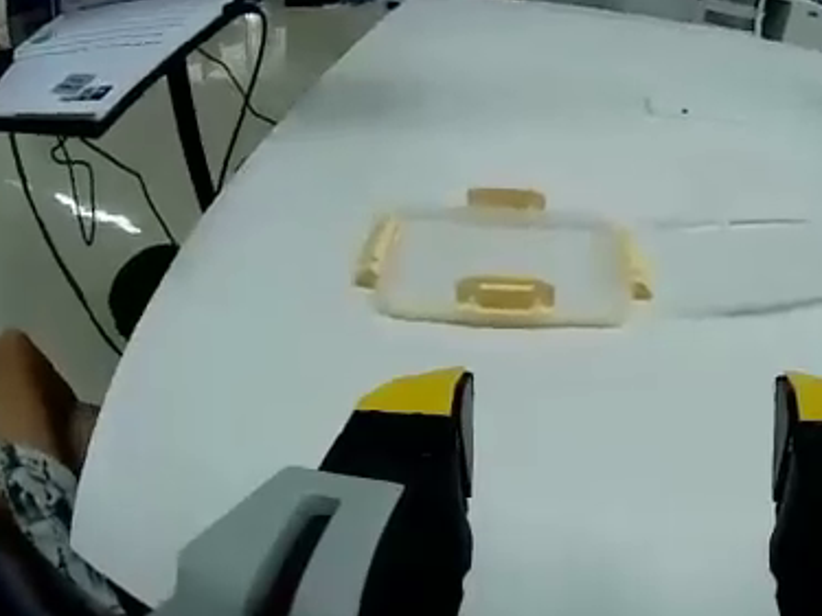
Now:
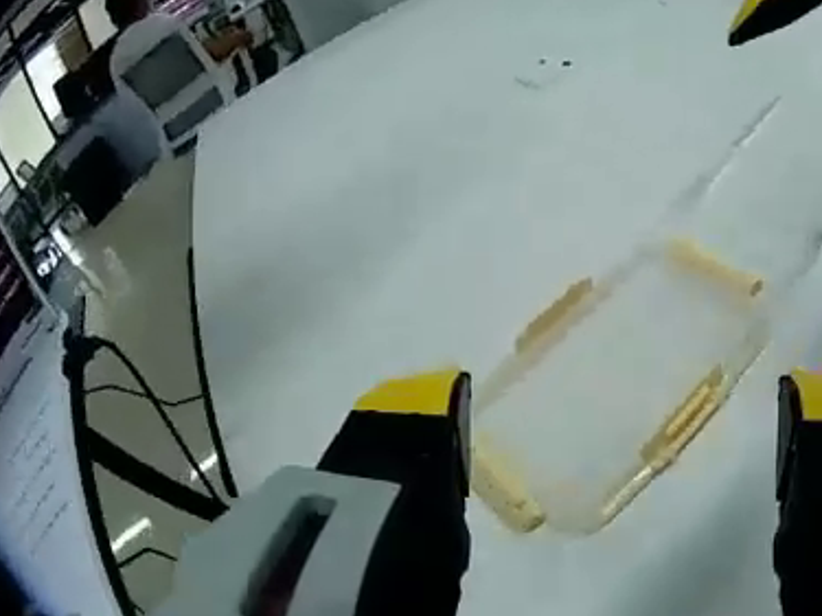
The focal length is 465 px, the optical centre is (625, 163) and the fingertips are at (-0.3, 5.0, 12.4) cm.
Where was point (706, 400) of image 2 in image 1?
[529, 301]
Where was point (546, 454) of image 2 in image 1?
[412, 262]
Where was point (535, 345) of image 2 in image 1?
[478, 210]
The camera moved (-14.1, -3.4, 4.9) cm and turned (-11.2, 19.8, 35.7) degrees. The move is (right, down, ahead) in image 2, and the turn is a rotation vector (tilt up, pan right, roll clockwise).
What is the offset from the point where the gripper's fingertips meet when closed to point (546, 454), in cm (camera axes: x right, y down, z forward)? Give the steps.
Same point in image 1: (412, 262)
Lens distortion: noticeable, but triangulation still works here
With the camera's turn undone = (412, 262) rotated by (11.2, -19.8, -35.7) degrees = (300, 361)
Parallax in x = 300 - 546 = -246 px
Pixels from centre = 300 - 625 = -325 px
Depth = (focal length · move right - pixels from centre · move ahead) / parallax = (465 · (-14.1) - (-325) · 4.9) / (-246) = (-6556.5 - (-1592.5)) / (-246) = -4964 / (-246) = 20.2 cm
Right of the camera ≈ -4.0 cm
Down from the camera ≈ 14.9 cm
Offset = (right, down, depth) - fingertips = (-4.0, 14.9, 20.2) - (-0.3, 5.0, 12.4) = (-3.7, 9.9, 7.8) cm
Between the fingers? no
